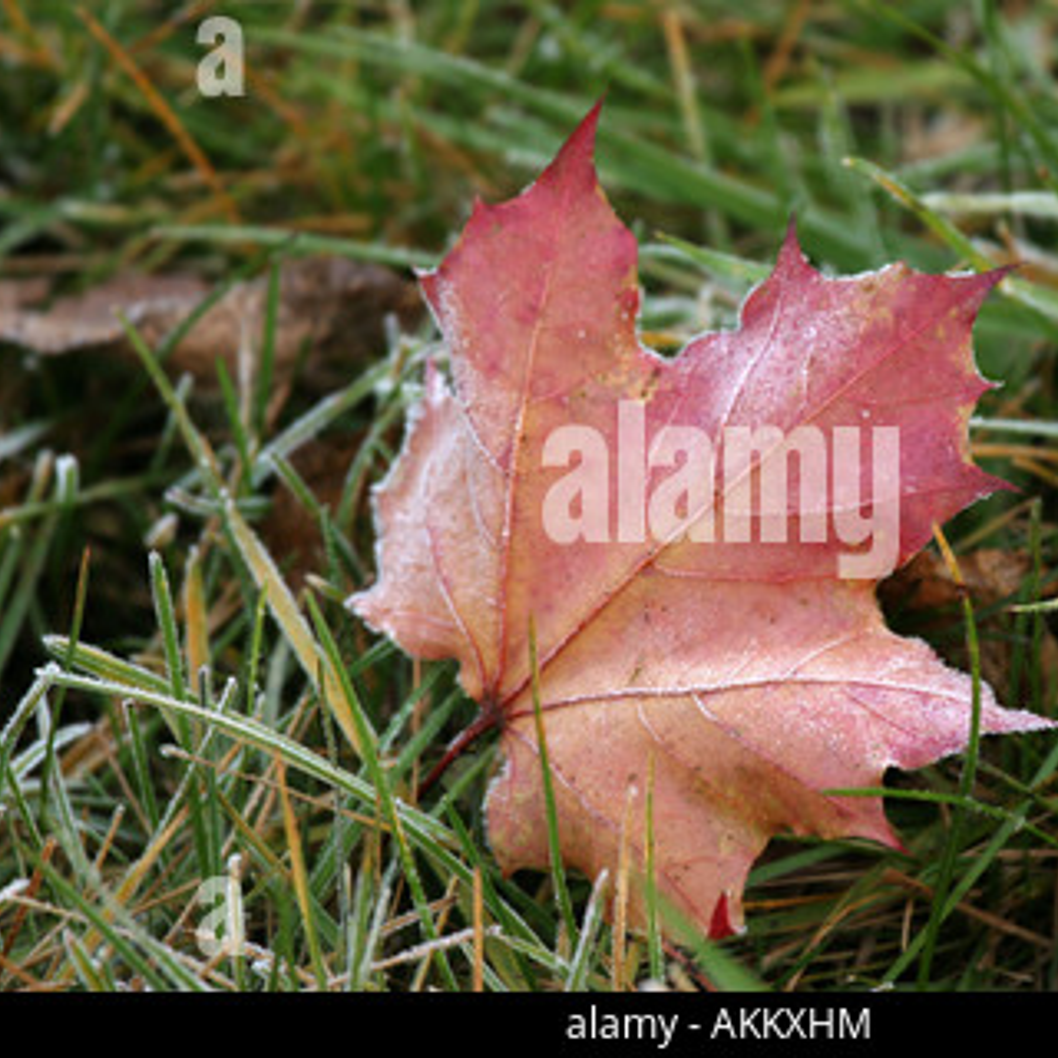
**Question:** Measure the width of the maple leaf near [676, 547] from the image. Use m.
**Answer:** 0.097 meters

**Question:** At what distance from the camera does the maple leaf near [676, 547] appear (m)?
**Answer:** 0.244 meters

